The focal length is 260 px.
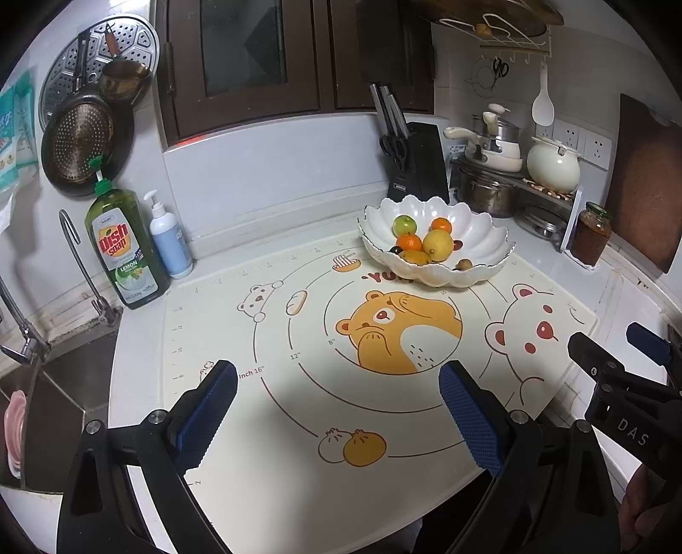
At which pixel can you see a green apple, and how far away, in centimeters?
(404, 224), 48.4 centimeters

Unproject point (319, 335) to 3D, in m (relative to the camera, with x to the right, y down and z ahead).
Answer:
(-0.024, 0.061, 0.344)

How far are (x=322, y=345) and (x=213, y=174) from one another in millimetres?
408

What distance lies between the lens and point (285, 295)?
41.2 cm

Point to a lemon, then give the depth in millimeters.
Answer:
[438,243], 412 millimeters

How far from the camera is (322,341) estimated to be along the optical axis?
33.5 cm

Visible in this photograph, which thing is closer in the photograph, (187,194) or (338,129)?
(187,194)

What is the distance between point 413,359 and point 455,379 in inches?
8.60

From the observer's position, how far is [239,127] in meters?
0.458

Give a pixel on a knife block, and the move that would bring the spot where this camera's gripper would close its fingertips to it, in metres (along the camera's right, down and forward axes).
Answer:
(420, 162), offset (0.191, -0.327, 0.403)

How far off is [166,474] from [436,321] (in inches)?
13.99

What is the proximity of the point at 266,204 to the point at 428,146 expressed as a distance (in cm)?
39.7

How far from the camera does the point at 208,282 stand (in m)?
0.453

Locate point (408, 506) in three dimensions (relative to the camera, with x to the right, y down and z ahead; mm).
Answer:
(64, 197, 170)

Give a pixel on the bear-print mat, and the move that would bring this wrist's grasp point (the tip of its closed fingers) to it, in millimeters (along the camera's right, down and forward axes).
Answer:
(299, 405), offset (-42, 92, 134)

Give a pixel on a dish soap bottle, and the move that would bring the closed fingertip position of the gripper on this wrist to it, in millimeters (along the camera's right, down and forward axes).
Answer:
(124,247), offset (-369, -107, 208)

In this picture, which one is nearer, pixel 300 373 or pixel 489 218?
pixel 300 373

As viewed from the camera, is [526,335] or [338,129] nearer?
[526,335]

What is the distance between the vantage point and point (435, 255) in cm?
41.8

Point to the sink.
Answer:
[51,384]

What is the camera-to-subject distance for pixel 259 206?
0.548 meters

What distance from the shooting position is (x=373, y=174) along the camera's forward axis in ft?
2.103

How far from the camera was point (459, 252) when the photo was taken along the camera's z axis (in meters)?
0.470
